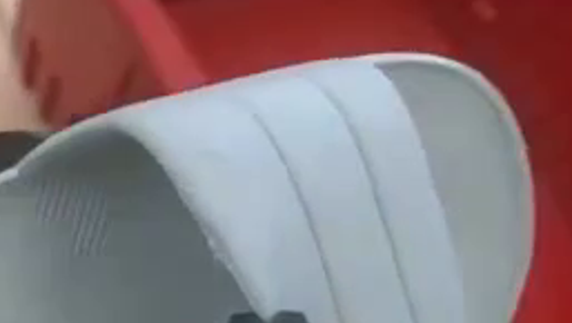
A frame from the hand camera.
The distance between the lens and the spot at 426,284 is 7in.
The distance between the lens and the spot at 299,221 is 6in.
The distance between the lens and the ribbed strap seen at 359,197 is 7in.
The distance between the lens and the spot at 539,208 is 27in.
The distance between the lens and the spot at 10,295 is 7in.
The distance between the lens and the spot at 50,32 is 17in.
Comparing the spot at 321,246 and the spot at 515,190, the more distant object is the spot at 515,190.
